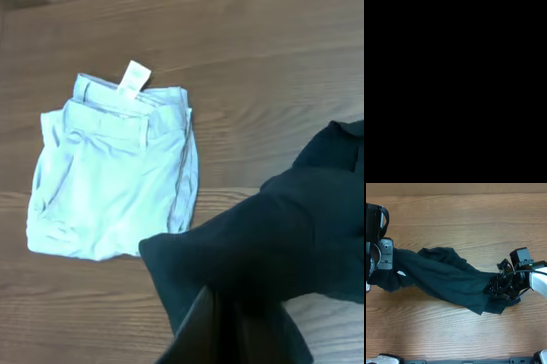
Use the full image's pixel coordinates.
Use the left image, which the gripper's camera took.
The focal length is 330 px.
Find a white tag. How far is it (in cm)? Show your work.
Pixel: (135, 77)
Endpoints: (126, 95), (141, 65)
Apparent size = √((141 − 126)² + (95 − 65)²) = 34 px
Real size ≈ 5.5 cm
Distance from the camera = focal length × real size / apparent size = 330 × 5.5 / 34 = 53.4 cm
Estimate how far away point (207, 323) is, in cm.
6.8
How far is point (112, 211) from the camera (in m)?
0.48
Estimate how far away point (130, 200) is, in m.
0.48
